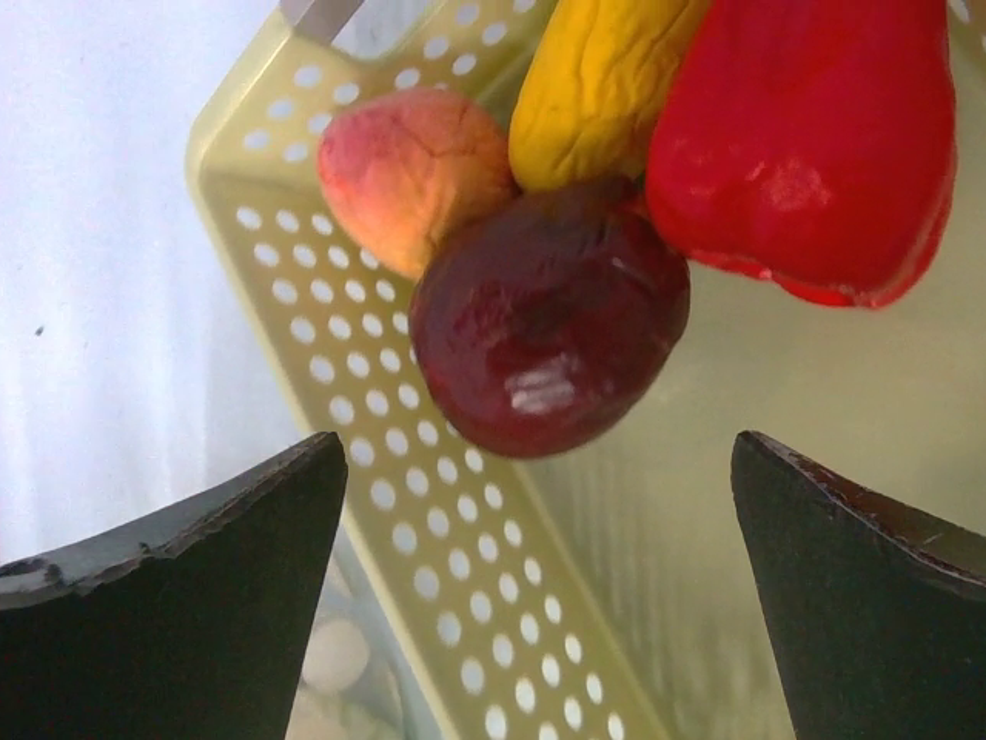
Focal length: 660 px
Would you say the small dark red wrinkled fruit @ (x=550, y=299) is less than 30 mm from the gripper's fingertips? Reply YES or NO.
NO
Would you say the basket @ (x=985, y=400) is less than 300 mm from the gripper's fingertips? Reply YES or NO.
YES
